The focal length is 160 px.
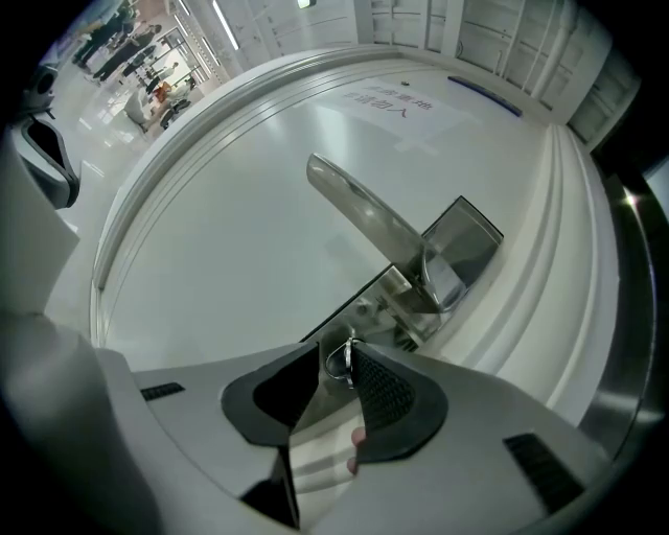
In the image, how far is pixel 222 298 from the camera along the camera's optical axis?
6.27 inches

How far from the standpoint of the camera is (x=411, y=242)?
75mm

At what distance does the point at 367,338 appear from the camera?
0.387 feet

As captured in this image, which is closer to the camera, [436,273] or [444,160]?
[436,273]

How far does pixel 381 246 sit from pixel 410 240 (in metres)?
0.017

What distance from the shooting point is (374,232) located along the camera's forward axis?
0.086m

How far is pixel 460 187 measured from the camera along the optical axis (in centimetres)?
15.1

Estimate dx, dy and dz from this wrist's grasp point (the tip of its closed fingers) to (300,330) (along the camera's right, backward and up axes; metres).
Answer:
(-0.026, -0.029, -0.007)

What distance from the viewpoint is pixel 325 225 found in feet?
0.535

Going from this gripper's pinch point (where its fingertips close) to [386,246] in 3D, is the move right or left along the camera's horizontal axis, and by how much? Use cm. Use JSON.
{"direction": "right", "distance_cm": 3.5}

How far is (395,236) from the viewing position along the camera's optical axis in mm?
79

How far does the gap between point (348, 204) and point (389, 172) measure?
0.124 m

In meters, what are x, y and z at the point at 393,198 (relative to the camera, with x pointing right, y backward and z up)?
(0.063, -0.160, 0.075)

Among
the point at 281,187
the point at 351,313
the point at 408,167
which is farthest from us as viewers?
the point at 281,187

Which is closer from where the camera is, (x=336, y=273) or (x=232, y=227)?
(x=336, y=273)

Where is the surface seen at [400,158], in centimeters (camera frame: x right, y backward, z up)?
(8.5, -17.5, 14.2)

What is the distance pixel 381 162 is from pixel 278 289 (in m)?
0.197

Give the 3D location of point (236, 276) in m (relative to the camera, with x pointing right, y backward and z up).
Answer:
(-0.115, -0.164, -0.012)

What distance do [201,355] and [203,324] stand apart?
0.133 ft

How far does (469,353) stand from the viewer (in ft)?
0.336

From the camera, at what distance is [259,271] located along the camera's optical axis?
160 millimetres

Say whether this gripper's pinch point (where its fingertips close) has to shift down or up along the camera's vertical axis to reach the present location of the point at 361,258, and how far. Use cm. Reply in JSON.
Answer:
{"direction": "up", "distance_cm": 6.0}

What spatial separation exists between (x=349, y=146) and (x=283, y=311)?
0.233 meters

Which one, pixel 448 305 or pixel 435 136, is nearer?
pixel 448 305

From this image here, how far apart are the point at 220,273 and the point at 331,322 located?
0.151m

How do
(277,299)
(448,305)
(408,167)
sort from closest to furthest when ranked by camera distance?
(448,305)
(277,299)
(408,167)

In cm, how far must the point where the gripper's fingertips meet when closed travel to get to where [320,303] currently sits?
4.0
